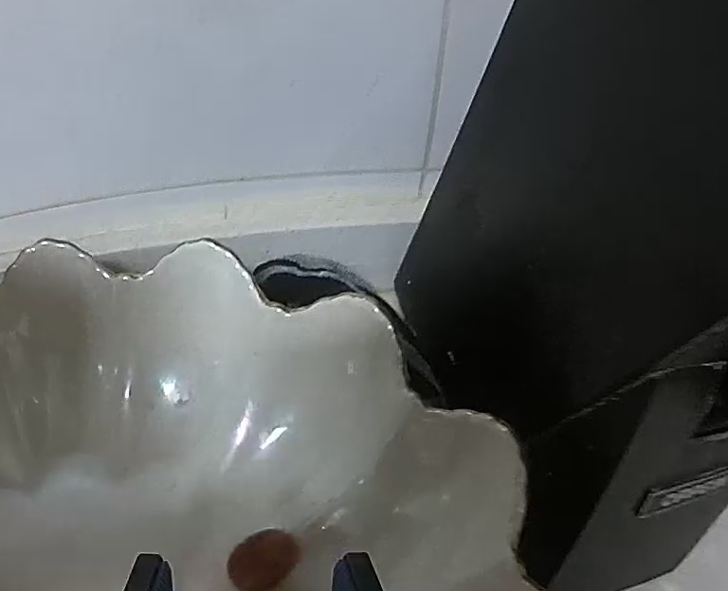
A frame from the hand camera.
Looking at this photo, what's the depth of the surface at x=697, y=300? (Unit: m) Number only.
0.101

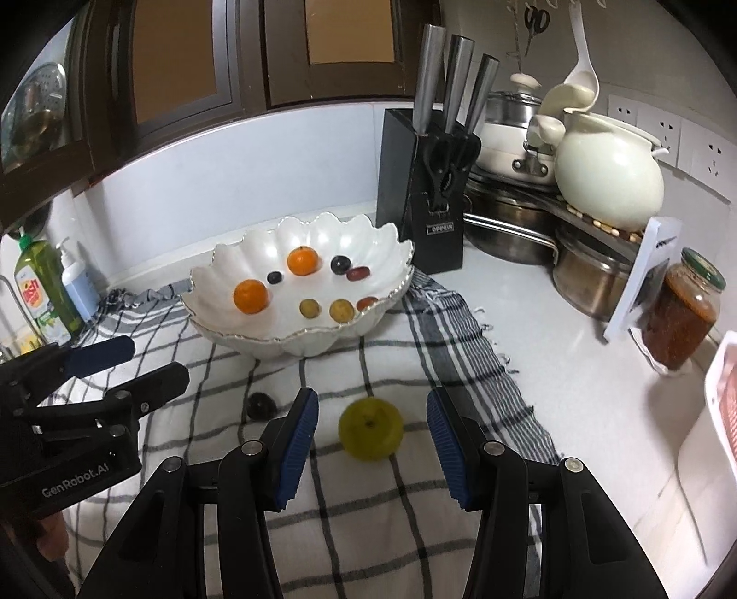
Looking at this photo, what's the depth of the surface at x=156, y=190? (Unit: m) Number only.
0.341

